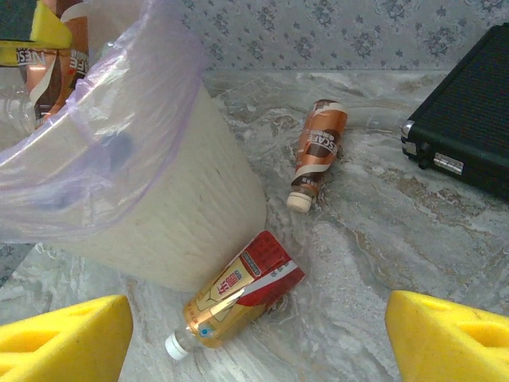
**Question:** Sweeping upward from the bottom border of the picture, would the red-label bottle @ (x=238, y=294) be reached after the brown-label bottle @ (x=318, y=147)?
**Answer:** no

**Question:** If the red-label bottle @ (x=238, y=294) were moved halfway toward the brown-label bottle @ (x=318, y=147), would it then be right of the brown-label bottle @ (x=318, y=147) in the camera's view?
**Answer:** no

**Question:** Suppose a hand presses on the camera-view right side of the brown-label bottle @ (x=318, y=147) and shoves it sideways; will the brown-label bottle @ (x=318, y=147) go toward the gripper or away from the gripper?
**Answer:** toward the gripper

